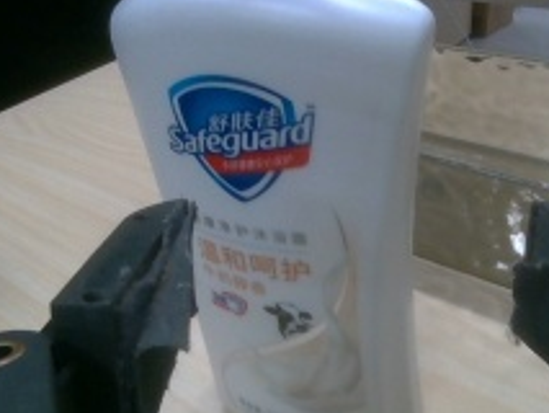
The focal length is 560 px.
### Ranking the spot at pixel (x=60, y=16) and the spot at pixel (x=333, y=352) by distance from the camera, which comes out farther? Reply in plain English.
The spot at pixel (x=60, y=16), it's more distant.

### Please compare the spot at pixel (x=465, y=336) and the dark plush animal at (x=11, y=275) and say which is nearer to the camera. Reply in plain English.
I can't answer that: there isn't a dark plush animal in the photo.

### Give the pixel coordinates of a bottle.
(x=282, y=171)

